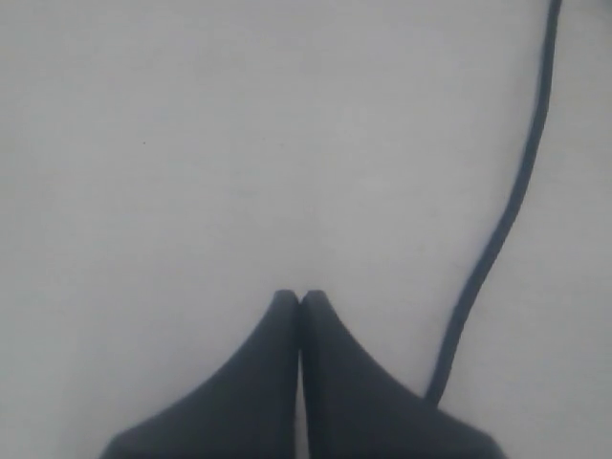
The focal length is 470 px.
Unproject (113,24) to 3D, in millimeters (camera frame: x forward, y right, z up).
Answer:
(302, -121, 117)

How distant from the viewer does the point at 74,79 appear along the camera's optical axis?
281 mm

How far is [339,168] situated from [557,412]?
16.6 centimetres

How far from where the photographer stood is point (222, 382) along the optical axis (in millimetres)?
75

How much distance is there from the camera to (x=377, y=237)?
25.9 cm

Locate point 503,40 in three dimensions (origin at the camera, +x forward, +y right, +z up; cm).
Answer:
(32.9, 13.8, 11.6)

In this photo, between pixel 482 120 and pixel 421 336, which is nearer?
pixel 421 336

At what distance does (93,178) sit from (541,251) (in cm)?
25.3

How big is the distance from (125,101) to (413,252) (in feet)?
0.62

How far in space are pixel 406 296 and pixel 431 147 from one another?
97mm

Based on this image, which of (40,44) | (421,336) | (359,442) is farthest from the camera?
(40,44)

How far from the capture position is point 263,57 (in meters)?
0.30

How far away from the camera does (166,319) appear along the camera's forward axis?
0.23m

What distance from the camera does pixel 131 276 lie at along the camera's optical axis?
0.23 m

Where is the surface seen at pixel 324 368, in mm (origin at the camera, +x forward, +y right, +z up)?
(79, 3, -27)

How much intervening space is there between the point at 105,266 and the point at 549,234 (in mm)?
244

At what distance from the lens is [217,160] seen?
0.876ft

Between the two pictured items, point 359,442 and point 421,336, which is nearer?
point 359,442

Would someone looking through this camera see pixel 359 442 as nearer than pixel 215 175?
Yes

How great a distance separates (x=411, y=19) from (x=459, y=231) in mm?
156

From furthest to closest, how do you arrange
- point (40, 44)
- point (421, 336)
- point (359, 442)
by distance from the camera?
point (40, 44) → point (421, 336) → point (359, 442)

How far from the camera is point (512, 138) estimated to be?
0.30 meters

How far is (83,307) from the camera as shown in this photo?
0.22 meters
